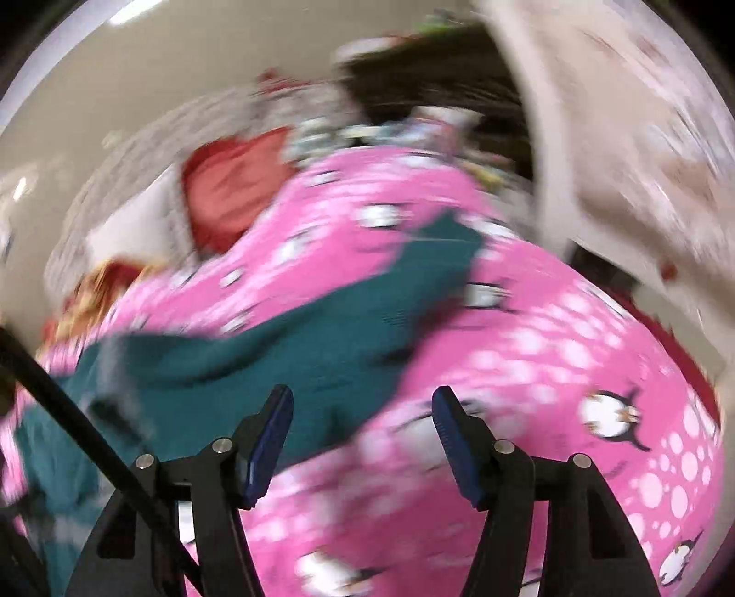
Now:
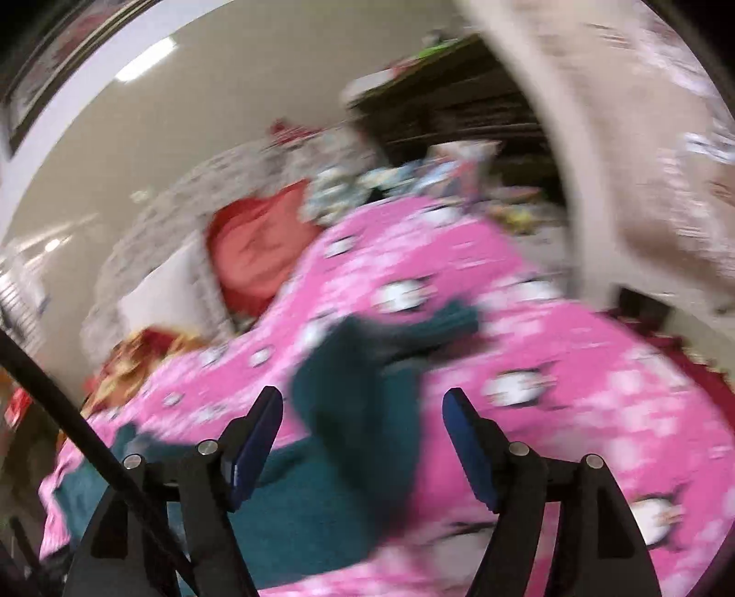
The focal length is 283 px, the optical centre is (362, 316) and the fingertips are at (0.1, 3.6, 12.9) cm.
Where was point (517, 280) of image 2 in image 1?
[483, 220]
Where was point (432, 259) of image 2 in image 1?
[408, 191]
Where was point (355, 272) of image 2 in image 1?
[336, 197]
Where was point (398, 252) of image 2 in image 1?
[378, 183]
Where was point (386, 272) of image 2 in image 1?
[366, 197]
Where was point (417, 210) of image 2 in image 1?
[397, 154]
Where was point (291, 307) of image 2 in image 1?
[269, 230]
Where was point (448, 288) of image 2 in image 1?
[423, 214]
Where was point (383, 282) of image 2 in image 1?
[362, 204]
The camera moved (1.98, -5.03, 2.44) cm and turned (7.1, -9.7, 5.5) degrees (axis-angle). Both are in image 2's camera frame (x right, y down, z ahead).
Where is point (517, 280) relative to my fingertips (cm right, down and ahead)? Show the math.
Same point in image 1: (483, 220)
Lens distortion: too large to triangulate
Depth by eye: about 22.8 cm
Right of the camera: about 14.1 cm
Down from the camera: about -3.2 cm
From the fingertips = (right, down, depth) - fingertips = (14.1, -3.2, 22.8) - (0.1, 3.6, 12.9) = (14.0, -6.8, 9.9) cm
Would closing now pinch that exact spot? no
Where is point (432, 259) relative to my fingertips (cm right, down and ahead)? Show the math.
Same point in image 1: (408, 191)
Lens distortion: too large to triangulate
Depth by eye: about 24.9 cm
Right of the camera: about 6.4 cm
Down from the camera: about -5.2 cm
From the fingertips = (right, down, depth) - fingertips = (6.4, -5.2, 24.9) - (0.1, 3.6, 12.9) = (6.3, -8.8, 12.0) cm
Would closing now pinch that exact spot? no
